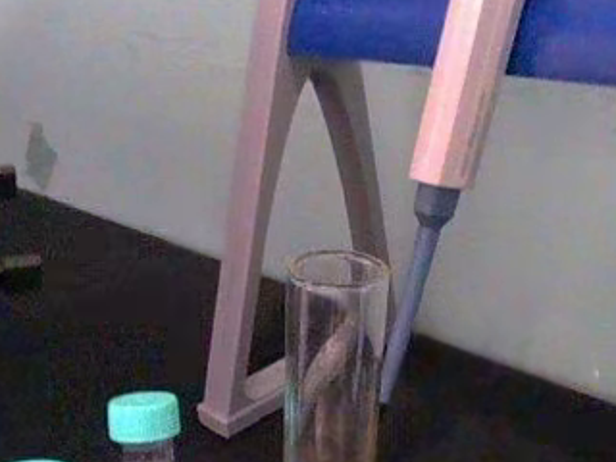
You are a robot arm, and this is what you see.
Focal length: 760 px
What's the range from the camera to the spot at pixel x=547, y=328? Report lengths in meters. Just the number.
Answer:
0.461
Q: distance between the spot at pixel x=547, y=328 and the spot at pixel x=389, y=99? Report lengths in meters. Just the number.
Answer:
0.175
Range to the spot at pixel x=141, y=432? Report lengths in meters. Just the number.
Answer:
0.218
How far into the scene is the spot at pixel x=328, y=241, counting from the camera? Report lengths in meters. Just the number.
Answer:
0.573
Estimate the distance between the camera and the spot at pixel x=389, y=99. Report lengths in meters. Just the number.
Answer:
0.497
